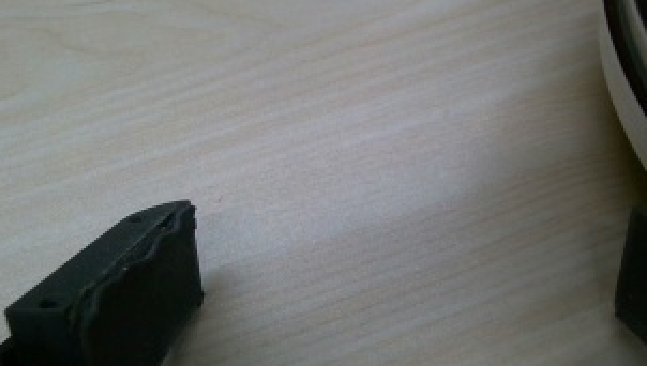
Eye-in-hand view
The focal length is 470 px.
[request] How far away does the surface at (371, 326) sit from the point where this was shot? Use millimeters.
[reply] ~100 mm
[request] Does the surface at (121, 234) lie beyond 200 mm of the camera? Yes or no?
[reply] No
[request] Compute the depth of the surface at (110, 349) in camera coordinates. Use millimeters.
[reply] ~66 mm
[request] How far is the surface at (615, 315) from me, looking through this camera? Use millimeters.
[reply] ~98 mm
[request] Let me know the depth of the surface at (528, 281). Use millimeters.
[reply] ~103 mm
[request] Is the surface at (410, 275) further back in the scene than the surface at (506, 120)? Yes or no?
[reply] No
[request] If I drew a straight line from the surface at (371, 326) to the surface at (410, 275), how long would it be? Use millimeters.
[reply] ~15 mm
